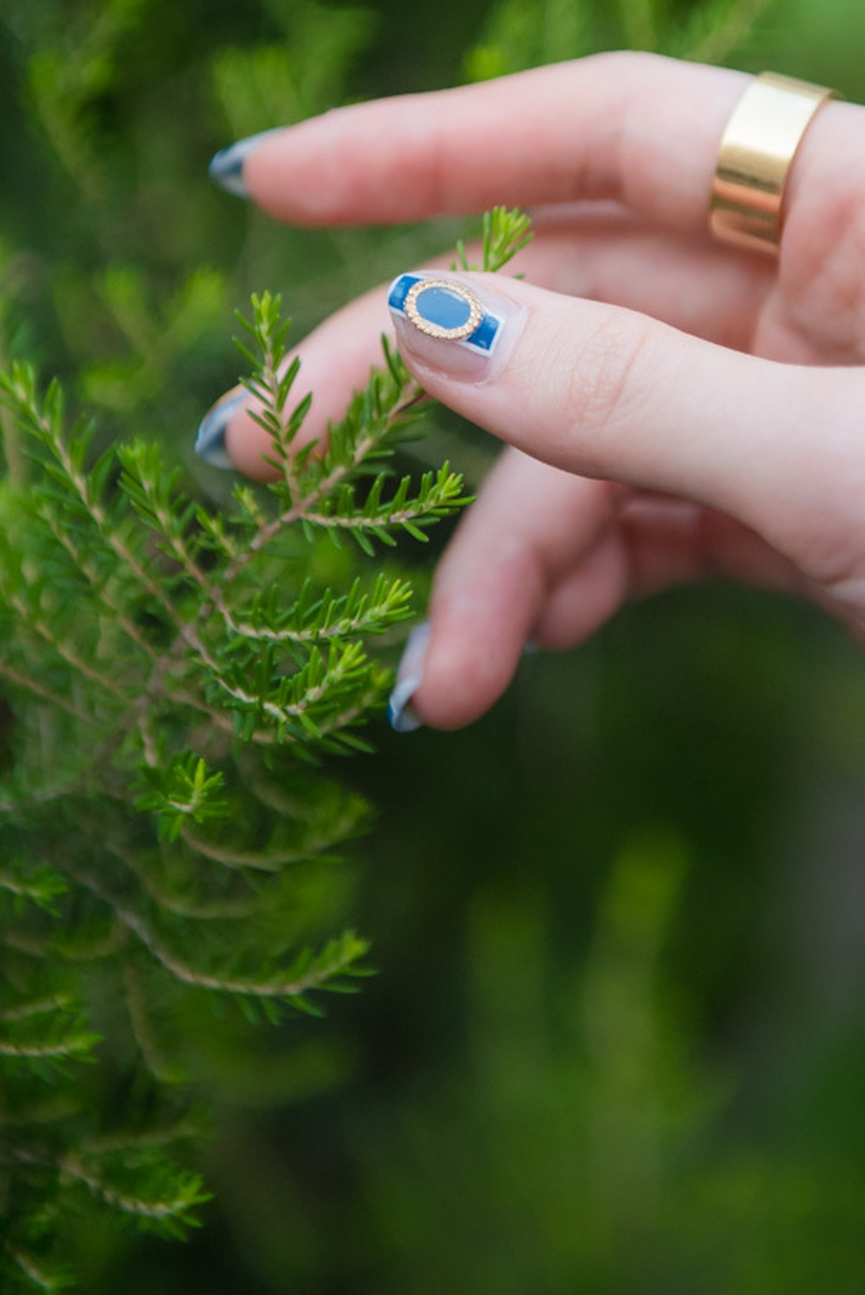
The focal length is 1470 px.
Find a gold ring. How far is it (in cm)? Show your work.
Position in the image: (760, 159)
Opposite edges: (732, 246), (788, 76)
Size in pixels = sqrt((788 - 732)**2 + (246 - 76)**2) = 179 px
Real size ~ 2.1 cm
Distance = focal length * real size / size in pixels = 1470 * 2.1 / 179 = 17.2 cm
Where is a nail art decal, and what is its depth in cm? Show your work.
Position in the image: (445, 312)
Opposite edges: (391, 284), (499, 336)
Size in pixels = sqrt((499 - 391)**2 + (336 - 284)**2) = 120 px
Real size ~ 1.2 cm
Distance = focal length * real size / size in pixels = 1470 * 1.2 / 120 = 14.7 cm
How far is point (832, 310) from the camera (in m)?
0.18
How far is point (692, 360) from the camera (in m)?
0.15
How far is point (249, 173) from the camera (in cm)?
17.9
